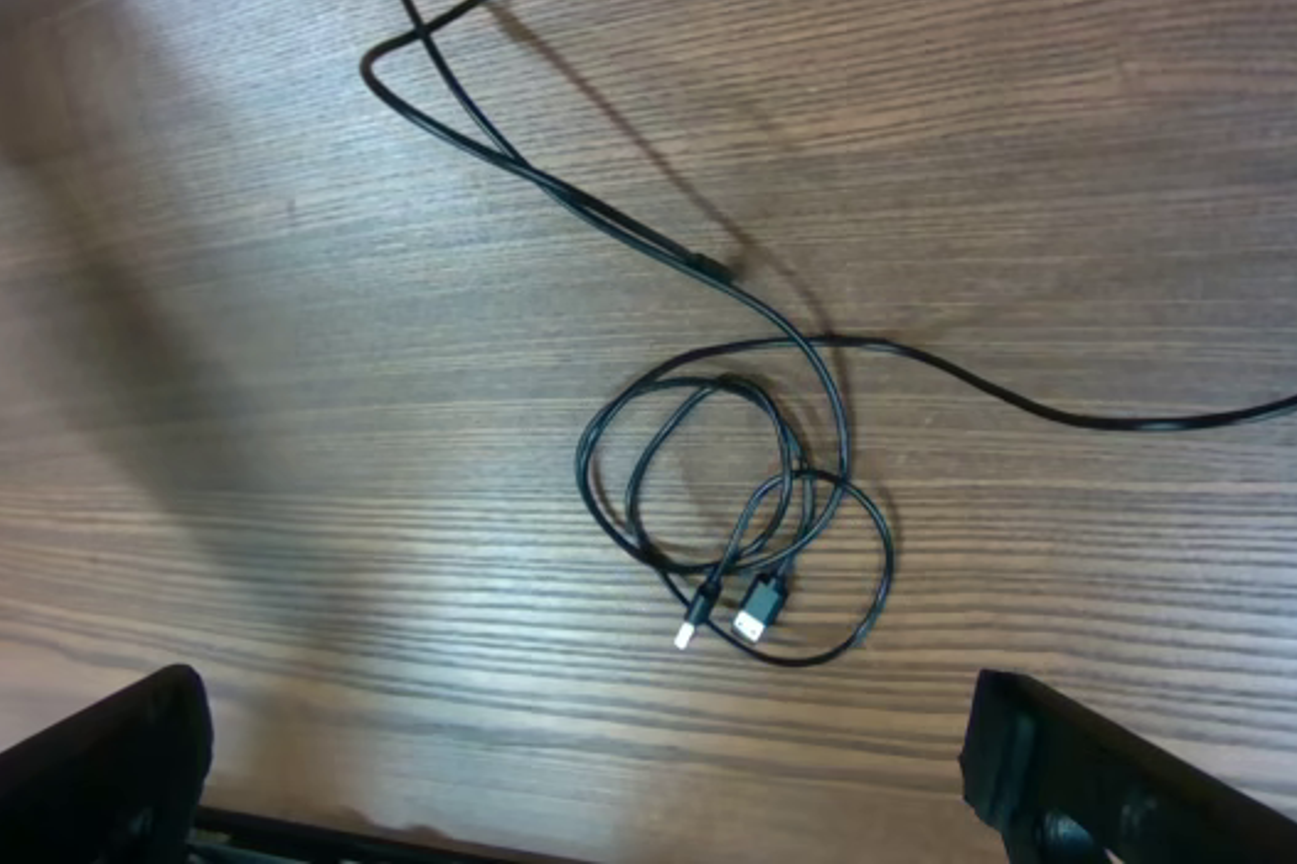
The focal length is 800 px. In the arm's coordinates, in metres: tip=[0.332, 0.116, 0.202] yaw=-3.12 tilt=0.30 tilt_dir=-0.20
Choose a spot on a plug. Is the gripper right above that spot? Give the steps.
Plug: at (766, 594)
Going straight down, the gripper lands at: (778, 317)
Offset right in the image ≈ 0.004 m
Offset up in the image ≈ -0.115 m
Image right, in the arm's axes = (cos(yaw), sin(yaw)) = (cos(-3.12), sin(-3.12)) = (-1.000, -0.022)
Image up, in the arm's axes = (-sin(yaw), cos(yaw)) = (0.022, -1.000)
Move = offset right * image right + offset up * image up = 0.004 * (-1.000, -0.022) + (-0.115) * (0.022, -1.000) = (-0.007, 0.115) m
Target = tip + move = (0.332, 0.116) + (-0.007, 0.115) = (0.325, 0.231) m
Length of the move = sqrt((-0.007)^2 + 0.115^2) = 0.115 m
Lined up (within 0.02 m)? 0.115 >= 0.02, so no
